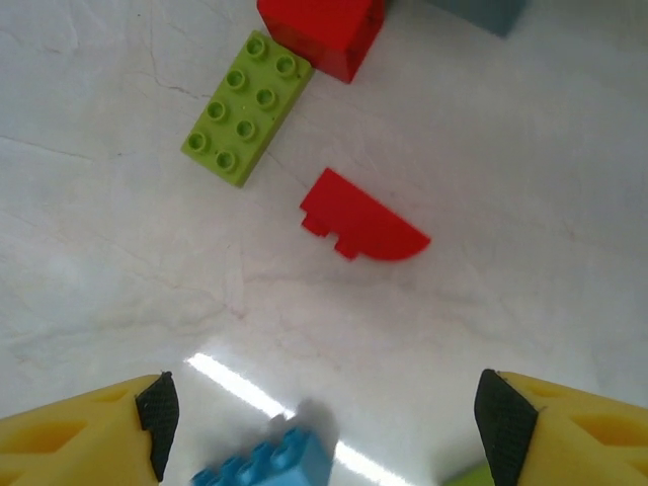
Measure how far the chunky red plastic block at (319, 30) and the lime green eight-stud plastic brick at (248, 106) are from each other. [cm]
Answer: About 4.5 cm apart.
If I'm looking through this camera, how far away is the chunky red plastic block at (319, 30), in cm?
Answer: That's 15.0 cm.
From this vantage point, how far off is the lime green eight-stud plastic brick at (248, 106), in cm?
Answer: Its depth is about 17.5 cm.
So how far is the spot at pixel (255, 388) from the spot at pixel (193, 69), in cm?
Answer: Roughly 15.4 cm in a straight line.
